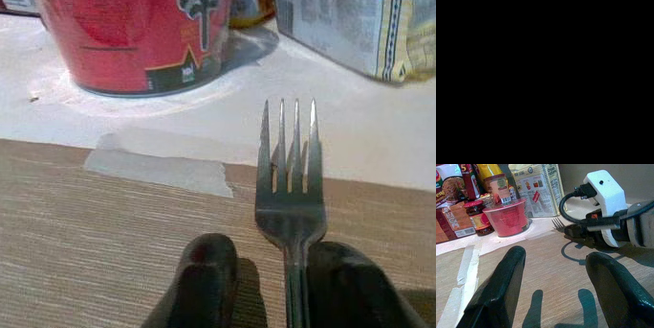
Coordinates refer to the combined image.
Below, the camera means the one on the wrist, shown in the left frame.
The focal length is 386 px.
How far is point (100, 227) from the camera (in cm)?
13.7
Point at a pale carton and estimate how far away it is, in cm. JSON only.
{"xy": [384, 31], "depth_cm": 21.2}
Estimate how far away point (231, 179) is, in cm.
15.6
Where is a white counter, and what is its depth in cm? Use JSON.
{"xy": [433, 131], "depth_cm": 18.7}
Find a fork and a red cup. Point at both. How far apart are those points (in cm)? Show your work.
Fork: at (292, 203), depth ≈ 14.4 cm
Red cup: at (141, 41), depth ≈ 20.2 cm
Gap in the image plane ≈ 11.3 cm
Depth gap = 20.2 - 14.4 = 5.8 cm
Total distance = √(gap in the image plane² + depth gap²) = √(11.3² + 5.8²) = 12.7 cm
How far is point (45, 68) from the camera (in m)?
0.263
